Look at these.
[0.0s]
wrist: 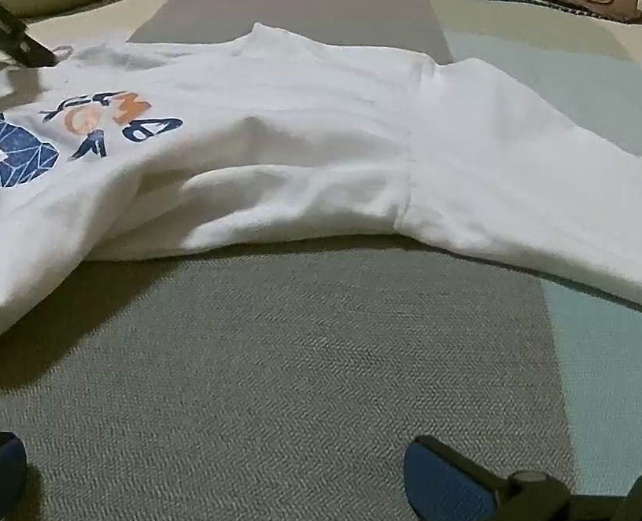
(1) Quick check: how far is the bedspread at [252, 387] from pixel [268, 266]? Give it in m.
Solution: 0.053 metres
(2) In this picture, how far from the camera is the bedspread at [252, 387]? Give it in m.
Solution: 0.165 metres
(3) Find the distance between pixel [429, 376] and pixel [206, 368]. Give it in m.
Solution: 0.066 metres
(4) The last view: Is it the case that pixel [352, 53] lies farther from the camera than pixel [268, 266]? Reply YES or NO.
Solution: YES
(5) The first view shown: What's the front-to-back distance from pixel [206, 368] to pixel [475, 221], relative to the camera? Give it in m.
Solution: 0.045 metres
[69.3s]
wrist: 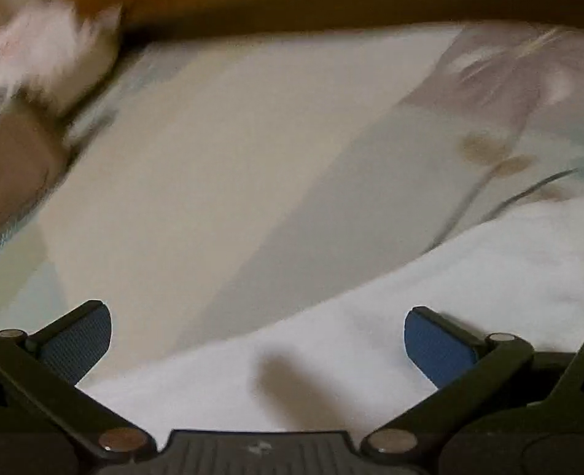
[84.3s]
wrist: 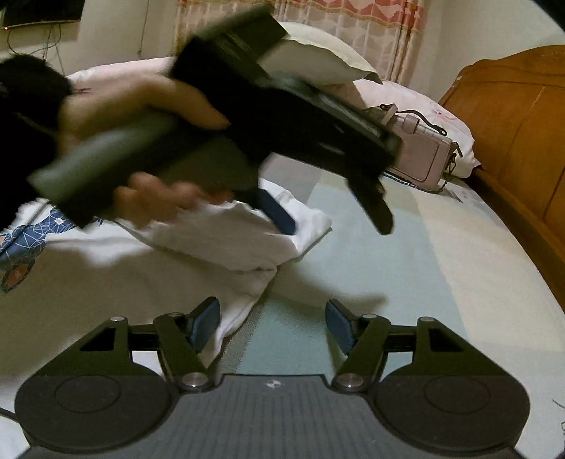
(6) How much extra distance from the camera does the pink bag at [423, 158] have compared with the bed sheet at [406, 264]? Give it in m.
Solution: 0.220 metres
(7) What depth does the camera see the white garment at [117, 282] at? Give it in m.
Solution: 0.163 metres
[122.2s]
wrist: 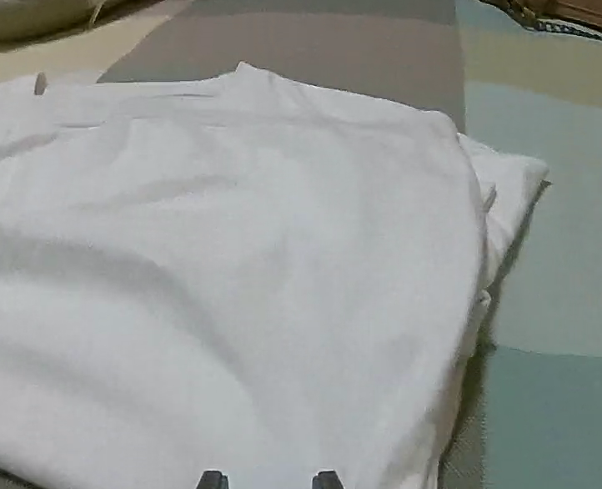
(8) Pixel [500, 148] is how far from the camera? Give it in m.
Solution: 0.319 metres
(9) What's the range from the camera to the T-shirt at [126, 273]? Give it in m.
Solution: 0.224 metres
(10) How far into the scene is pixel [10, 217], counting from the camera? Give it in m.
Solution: 0.252 metres
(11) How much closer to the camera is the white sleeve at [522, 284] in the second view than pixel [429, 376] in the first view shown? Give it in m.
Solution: 0.037 metres
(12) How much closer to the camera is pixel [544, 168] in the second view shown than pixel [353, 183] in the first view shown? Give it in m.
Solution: 0.056 metres
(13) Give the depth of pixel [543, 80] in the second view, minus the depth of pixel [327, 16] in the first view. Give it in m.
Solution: -0.265 metres
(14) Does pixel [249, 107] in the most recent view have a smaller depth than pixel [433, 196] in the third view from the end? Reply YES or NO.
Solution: NO
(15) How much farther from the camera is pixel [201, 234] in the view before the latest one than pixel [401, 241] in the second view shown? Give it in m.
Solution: 0.036 metres
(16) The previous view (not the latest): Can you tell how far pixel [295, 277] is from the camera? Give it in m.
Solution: 0.204 metres
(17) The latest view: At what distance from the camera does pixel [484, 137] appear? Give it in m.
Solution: 0.329 metres
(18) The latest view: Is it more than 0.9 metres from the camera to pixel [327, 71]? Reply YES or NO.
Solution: NO
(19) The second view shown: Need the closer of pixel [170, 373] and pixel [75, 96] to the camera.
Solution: pixel [170, 373]
